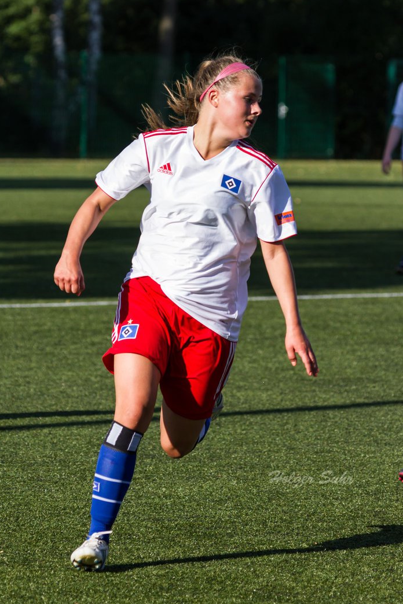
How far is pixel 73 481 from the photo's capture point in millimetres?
9500

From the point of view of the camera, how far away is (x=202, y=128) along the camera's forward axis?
322 inches

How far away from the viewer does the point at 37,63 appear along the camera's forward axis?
6962 centimetres

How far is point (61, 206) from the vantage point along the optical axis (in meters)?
37.7

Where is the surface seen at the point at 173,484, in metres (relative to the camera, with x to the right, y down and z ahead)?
(-0.12, 0.78, 9.48)

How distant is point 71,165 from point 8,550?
57756mm

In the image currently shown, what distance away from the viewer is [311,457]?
33.9 feet

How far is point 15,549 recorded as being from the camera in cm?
784

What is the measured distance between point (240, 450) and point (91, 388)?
8.89 ft

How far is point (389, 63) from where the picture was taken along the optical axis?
73.4m

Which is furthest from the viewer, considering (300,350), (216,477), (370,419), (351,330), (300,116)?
(300,116)

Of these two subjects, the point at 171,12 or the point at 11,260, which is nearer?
the point at 11,260

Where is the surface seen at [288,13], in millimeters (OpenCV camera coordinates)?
(3112, -10330, 79414)

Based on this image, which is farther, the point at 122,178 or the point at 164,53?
the point at 164,53

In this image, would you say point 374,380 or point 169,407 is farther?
point 374,380

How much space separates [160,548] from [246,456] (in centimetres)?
247

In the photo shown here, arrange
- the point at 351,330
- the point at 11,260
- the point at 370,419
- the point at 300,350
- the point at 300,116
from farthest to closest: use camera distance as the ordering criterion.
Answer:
1. the point at 300,116
2. the point at 11,260
3. the point at 351,330
4. the point at 370,419
5. the point at 300,350

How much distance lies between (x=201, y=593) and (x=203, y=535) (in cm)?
112

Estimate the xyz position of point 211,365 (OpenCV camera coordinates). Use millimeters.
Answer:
(34, 228, 8001)

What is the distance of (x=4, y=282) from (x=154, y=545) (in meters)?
13.7

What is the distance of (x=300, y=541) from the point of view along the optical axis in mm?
8124

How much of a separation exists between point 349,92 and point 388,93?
1.82 meters

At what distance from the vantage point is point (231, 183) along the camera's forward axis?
8007mm
